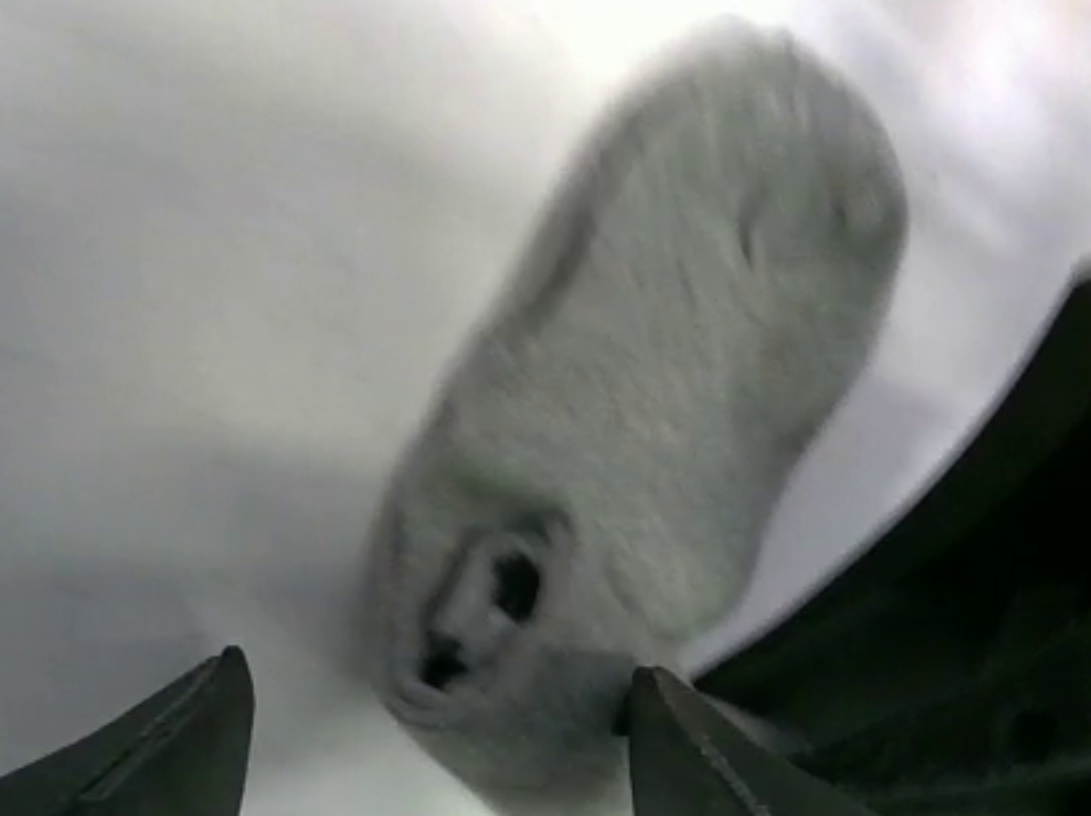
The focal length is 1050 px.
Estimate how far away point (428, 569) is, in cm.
16.8
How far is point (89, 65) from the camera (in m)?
0.117
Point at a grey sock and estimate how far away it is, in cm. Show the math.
Pixel: (622, 422)
Edge pixels: (469, 782), (794, 45)
Span in the image = √((794 − 469)² + (782 − 45)²) = 805 px
Actual span ≈ 14.1 cm
Depth = focal length × actual span ÷ span in the image = 1050 × 14.1 ÷ 805 = 18.4 cm
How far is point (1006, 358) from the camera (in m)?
0.277
